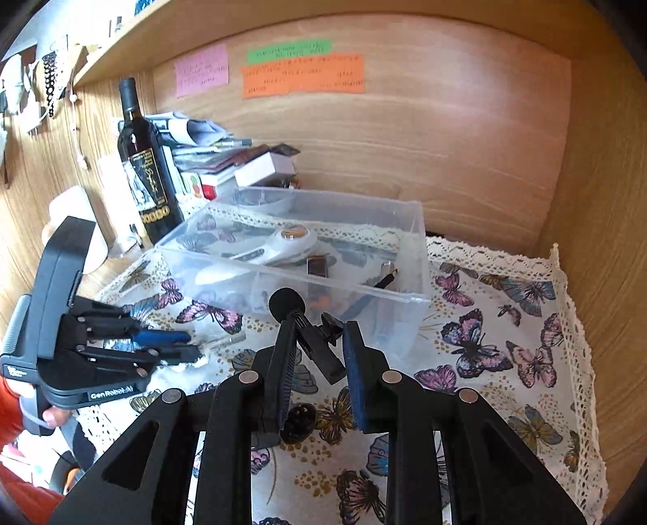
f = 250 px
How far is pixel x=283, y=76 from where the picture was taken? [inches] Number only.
12.4
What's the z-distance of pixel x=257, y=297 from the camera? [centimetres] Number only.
21.1
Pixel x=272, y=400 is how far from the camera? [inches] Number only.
2.6
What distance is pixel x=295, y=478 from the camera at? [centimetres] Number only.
12.3
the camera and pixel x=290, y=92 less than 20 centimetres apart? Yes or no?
No.
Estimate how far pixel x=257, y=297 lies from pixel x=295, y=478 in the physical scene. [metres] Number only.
0.151
